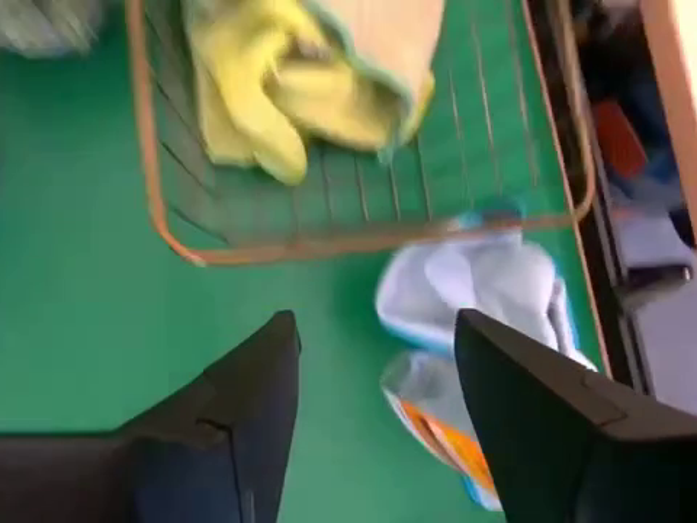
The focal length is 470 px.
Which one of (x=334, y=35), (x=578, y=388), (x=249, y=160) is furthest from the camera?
(x=249, y=160)

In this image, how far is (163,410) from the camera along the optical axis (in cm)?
6.2

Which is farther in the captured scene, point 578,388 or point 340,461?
point 340,461

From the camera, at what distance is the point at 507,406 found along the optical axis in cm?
8.1

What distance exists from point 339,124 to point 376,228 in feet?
0.262

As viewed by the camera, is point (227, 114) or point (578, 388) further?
point (227, 114)

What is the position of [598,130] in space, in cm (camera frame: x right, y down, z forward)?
(46.2, -24.3, 88.1)

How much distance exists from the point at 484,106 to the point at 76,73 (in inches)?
11.56

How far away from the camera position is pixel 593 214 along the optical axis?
15.29 inches

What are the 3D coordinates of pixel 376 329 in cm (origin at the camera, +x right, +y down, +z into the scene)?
(2.0, 4.8, 33.7)

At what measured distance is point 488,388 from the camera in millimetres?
88

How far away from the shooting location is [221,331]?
0.305 metres

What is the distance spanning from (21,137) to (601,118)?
0.898 meters

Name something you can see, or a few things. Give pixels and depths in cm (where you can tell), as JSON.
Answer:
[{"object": "pale blue-white towel", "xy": [477, 291], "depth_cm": 26.8}, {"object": "orange label", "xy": [443, 430]}]

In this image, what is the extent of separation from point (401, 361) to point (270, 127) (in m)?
0.179

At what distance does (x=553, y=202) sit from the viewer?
388 mm

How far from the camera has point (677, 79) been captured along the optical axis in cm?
43.2

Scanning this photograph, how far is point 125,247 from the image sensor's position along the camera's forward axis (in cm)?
29.2
